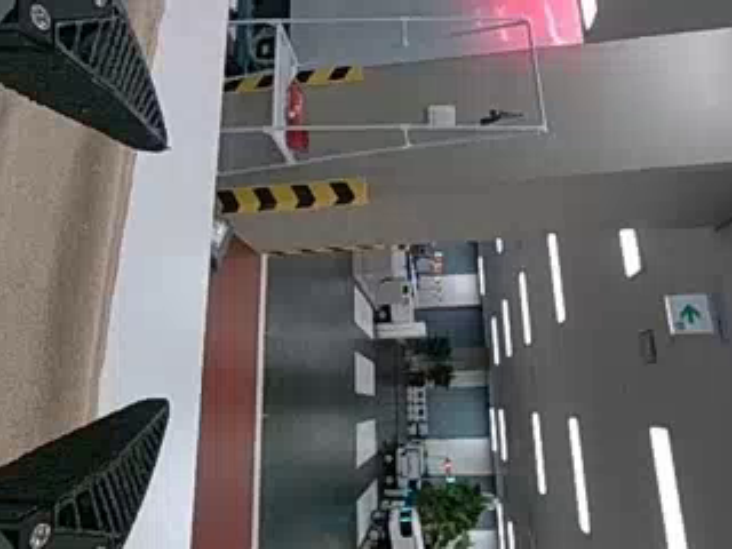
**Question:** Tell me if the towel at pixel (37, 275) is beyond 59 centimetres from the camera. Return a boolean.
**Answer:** False

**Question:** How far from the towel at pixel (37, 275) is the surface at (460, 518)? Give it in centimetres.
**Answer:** 936.1 centimetres.

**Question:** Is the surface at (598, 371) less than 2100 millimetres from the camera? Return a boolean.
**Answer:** False

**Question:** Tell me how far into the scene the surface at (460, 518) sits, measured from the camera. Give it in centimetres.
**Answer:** 850.7 centimetres.

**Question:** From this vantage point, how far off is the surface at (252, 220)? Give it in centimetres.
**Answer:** 257.7 centimetres.

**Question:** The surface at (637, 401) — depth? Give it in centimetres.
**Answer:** 410.5 centimetres.

